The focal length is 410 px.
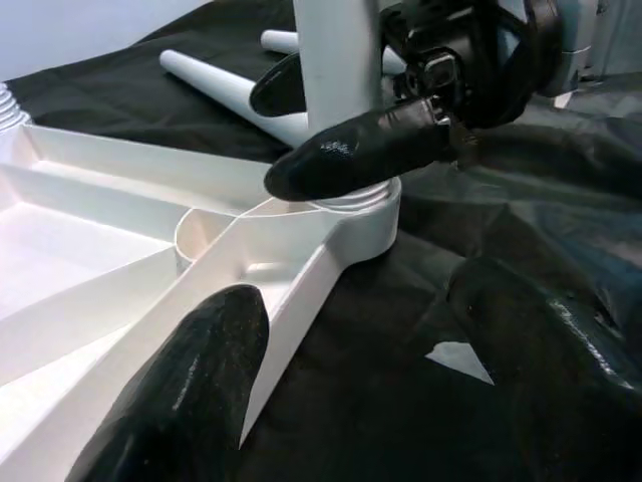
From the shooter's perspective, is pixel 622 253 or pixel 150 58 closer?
pixel 622 253

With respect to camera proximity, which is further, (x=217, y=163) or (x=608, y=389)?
(x=217, y=163)

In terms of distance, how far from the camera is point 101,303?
7.85 inches

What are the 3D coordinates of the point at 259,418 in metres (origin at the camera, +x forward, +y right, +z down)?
(0.171, -0.028, 0.074)

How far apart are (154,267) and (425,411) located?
0.483ft

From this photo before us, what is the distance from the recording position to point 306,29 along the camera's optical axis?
0.561ft

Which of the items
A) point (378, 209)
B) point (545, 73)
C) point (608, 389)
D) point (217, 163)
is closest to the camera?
point (608, 389)

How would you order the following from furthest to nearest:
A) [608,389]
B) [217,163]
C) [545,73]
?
[217,163] > [545,73] > [608,389]

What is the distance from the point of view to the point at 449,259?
230 mm

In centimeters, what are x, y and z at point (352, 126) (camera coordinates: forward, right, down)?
(15.5, 1.0, -4.4)

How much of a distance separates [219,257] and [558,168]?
0.23 m

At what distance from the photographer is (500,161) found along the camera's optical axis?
28.6cm

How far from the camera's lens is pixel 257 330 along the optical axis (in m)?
0.09

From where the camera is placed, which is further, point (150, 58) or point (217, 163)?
point (150, 58)

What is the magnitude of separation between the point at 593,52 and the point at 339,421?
0.598 ft

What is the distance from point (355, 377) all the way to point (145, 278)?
11.6 cm

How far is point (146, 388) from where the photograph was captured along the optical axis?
2.42 inches

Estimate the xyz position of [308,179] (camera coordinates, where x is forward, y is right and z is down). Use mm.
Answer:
(161, -7, -25)

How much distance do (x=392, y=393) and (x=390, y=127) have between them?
0.11 metres

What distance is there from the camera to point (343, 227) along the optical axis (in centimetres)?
20.6

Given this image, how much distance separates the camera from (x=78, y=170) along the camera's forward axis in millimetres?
321

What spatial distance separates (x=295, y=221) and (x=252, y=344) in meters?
0.12

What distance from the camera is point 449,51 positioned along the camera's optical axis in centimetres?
15.9
